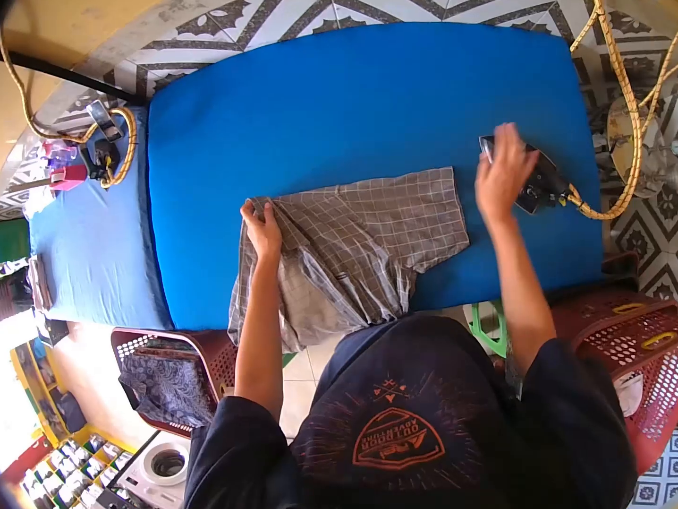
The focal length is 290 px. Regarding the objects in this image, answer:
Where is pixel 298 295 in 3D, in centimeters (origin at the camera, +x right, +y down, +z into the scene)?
(-8.7, 8.7, 61.5)

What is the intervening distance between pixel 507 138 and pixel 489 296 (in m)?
0.288

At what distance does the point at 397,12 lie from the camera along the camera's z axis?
0.491 meters

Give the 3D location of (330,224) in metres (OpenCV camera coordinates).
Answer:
(-0.019, -0.062, 0.601)

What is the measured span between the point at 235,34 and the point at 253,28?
4.6cm

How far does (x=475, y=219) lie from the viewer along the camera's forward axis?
0.561 meters

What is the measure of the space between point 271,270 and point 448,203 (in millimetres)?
374

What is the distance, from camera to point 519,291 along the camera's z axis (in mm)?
369

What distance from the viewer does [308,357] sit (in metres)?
1.482

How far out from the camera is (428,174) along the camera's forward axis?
0.558 meters

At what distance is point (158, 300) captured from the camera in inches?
28.30

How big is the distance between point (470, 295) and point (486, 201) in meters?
0.178

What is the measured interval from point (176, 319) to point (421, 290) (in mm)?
658

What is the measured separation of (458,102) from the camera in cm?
54.0

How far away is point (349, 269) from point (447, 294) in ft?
0.674

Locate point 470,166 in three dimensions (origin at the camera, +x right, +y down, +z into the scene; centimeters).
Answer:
(27.7, -18.8, 55.6)

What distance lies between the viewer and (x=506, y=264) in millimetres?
405

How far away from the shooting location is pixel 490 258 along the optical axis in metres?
0.504
